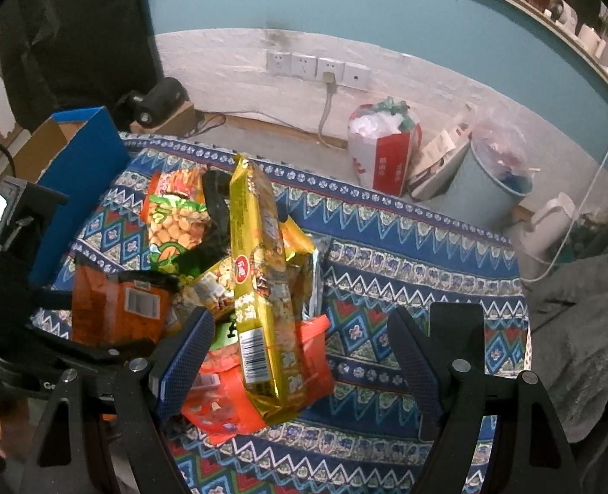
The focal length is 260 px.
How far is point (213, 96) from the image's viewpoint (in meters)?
0.89

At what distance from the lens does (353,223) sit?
0.31m

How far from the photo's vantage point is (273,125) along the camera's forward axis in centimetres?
93.5

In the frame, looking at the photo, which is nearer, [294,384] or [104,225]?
[294,384]

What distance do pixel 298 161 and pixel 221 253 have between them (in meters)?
0.67

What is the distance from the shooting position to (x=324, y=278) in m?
0.29

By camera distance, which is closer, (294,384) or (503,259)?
(294,384)

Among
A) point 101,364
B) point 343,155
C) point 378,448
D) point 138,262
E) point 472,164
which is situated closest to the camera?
point 101,364

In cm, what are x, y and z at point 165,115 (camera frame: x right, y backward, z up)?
(-52.5, -81.7, 49.9)

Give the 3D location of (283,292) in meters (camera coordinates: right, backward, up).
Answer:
(-0.015, -0.185, -0.032)

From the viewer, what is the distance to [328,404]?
0.736 feet

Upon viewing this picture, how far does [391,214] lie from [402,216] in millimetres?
14

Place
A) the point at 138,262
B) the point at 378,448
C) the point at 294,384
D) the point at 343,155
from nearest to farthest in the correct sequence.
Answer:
the point at 294,384
the point at 378,448
the point at 138,262
the point at 343,155

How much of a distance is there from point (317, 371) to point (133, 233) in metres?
0.28

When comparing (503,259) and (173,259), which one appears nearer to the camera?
(173,259)

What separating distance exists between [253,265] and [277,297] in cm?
2.7

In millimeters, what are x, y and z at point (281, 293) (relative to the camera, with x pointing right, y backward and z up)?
(-16, -182, -32)

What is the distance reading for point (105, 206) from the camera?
28.9cm

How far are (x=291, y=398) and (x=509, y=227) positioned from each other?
40.82 inches

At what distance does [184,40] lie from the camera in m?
0.68

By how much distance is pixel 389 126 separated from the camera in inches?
24.70

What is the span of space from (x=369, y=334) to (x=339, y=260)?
0.298ft

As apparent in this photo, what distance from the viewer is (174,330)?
8.00 inches
